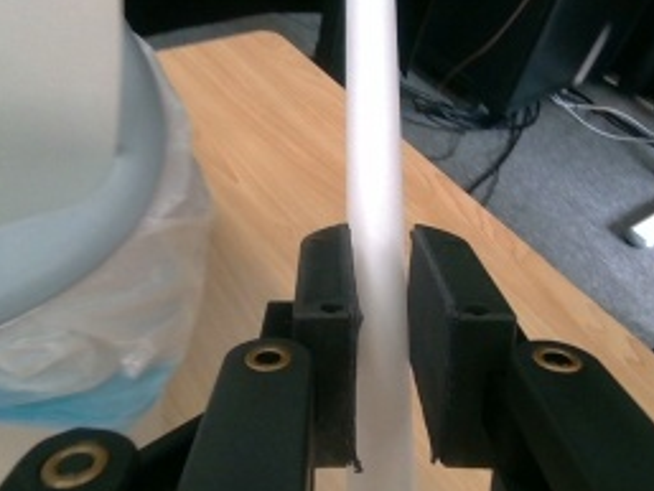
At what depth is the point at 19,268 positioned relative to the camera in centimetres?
11.9

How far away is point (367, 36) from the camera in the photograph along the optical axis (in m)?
0.125

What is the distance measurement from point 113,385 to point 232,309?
26.1 centimetres

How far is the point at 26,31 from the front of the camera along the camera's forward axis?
0.375ft

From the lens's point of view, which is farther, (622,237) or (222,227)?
(622,237)

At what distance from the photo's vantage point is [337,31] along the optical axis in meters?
1.615

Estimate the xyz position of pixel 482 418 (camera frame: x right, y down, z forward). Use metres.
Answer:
(0.022, 0.025, 0.080)

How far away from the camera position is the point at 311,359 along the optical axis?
0.241 ft

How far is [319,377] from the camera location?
78 millimetres

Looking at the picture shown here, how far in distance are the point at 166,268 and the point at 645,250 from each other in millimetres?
1602

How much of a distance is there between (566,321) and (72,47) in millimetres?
444

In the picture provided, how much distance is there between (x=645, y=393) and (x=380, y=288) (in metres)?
0.420

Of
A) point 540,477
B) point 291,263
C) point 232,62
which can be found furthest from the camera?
point 232,62

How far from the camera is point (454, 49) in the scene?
1663 millimetres

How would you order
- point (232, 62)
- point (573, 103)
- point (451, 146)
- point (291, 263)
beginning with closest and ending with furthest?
1. point (291, 263)
2. point (232, 62)
3. point (451, 146)
4. point (573, 103)

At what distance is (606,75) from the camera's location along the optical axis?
205.5 cm

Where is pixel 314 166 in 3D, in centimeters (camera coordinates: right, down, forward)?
(-1.2, -7.8, 54.7)

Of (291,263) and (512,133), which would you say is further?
(512,133)

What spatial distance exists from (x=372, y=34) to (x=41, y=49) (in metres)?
0.072

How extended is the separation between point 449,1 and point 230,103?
122.4cm

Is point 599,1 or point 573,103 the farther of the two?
point 573,103

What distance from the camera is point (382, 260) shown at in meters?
0.103

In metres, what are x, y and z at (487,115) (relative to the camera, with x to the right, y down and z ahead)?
(0.502, -0.406, 1.736)
